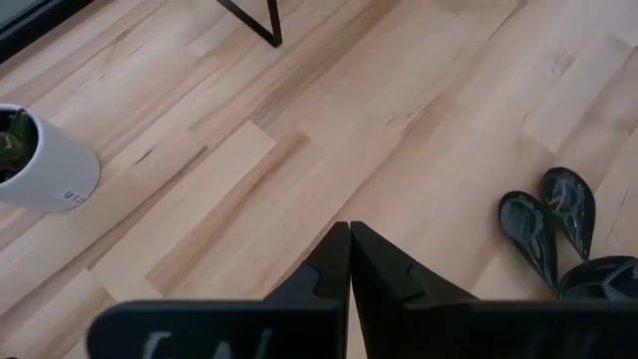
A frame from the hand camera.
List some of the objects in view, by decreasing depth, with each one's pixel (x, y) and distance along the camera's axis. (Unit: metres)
black metal stand: [274, 38], 0.356 m
black spoon: [570, 199], 0.308 m
black spoon: [523, 218], 0.302 m
black spoon: [613, 278], 0.275 m
white plant pot: [62, 173], 0.271 m
green plant: [18, 143], 0.250 m

